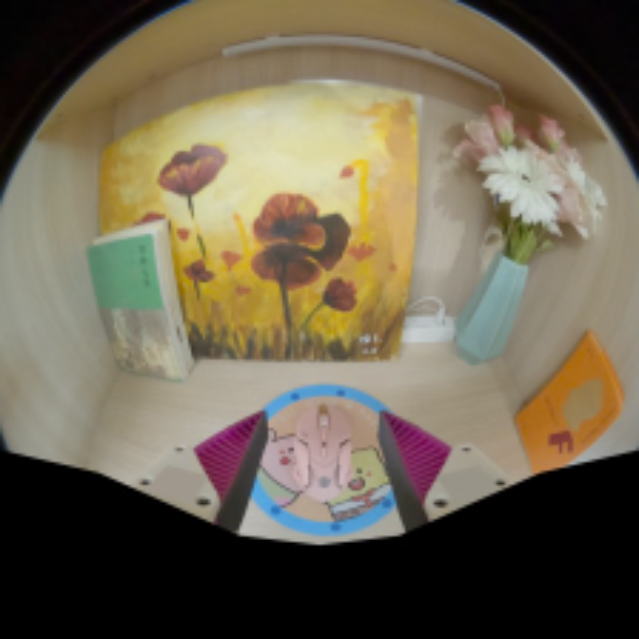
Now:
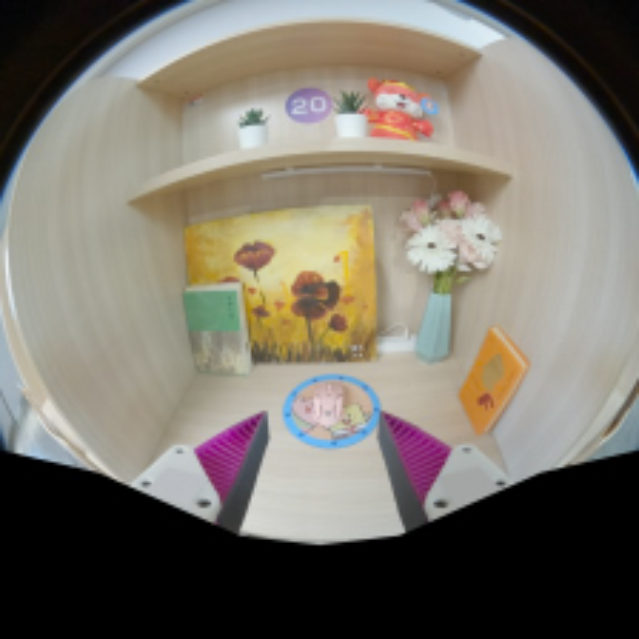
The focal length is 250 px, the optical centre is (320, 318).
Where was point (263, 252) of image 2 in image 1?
[206, 162]
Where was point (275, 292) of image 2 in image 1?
[223, 235]
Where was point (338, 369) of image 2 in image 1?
[335, 375]
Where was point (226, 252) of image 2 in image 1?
[148, 172]
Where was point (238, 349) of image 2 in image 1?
[164, 339]
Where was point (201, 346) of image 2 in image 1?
[115, 332]
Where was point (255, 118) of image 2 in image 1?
out of view
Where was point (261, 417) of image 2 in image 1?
on the gripper
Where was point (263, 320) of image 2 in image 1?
[203, 288]
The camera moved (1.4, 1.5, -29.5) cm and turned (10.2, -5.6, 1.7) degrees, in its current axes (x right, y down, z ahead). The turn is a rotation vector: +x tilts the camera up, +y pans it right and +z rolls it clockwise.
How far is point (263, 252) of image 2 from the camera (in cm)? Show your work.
Same point in image 1: (206, 162)
Lens distortion: too large to triangulate
Depth ~ 58.4 cm
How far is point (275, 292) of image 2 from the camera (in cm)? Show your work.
Same point in image 1: (223, 235)
Lens distortion: too large to triangulate
Depth ~ 61.2 cm
